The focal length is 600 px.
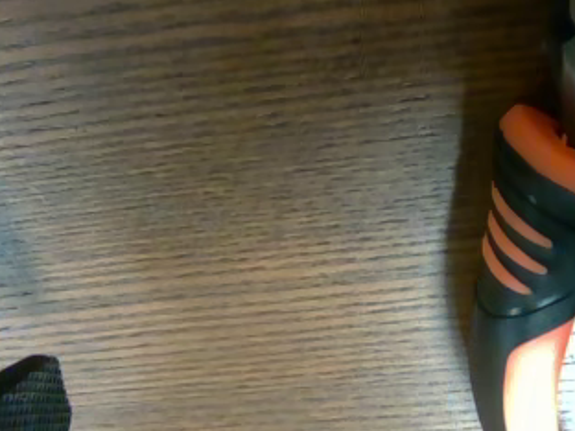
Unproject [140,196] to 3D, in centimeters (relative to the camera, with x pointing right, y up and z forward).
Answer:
(-2.3, 0.3, 9.9)

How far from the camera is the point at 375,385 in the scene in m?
0.12

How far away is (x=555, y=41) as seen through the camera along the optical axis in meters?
0.07

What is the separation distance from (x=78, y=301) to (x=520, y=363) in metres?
0.08

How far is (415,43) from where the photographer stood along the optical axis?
8.0 centimetres

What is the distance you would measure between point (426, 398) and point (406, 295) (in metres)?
0.03

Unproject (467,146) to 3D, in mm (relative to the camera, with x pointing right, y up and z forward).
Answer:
(27, 10, 88)

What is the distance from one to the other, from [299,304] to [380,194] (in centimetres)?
2.7

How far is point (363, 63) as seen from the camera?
8.2 cm

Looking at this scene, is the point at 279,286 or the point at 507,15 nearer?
the point at 507,15

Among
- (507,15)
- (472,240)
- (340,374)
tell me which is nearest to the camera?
(507,15)

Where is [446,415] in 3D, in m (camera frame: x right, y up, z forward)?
(0.033, -0.041, 0.123)

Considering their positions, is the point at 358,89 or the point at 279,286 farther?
the point at 279,286

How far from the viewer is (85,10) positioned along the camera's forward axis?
0.08 m

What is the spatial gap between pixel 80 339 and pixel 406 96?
7.7 centimetres

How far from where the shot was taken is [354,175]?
93 millimetres

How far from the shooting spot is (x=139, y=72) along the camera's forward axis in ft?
0.28

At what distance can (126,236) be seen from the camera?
104 mm

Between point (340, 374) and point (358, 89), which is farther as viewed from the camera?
point (340, 374)

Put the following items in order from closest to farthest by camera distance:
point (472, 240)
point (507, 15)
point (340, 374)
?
point (507, 15), point (472, 240), point (340, 374)

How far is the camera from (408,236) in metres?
0.10

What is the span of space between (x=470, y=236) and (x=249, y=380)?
2.10 inches

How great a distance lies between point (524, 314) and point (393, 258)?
24 mm
